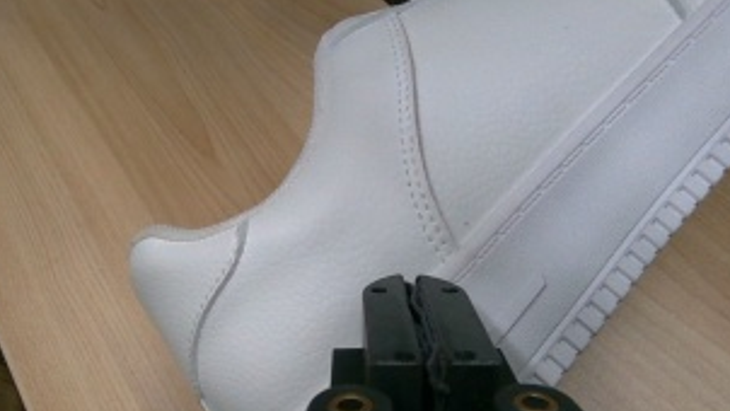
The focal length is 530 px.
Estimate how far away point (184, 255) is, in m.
0.12
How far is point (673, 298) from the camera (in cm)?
19.6
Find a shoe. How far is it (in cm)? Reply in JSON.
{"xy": [537, 119], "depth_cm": 12.0}
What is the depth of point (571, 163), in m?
0.12
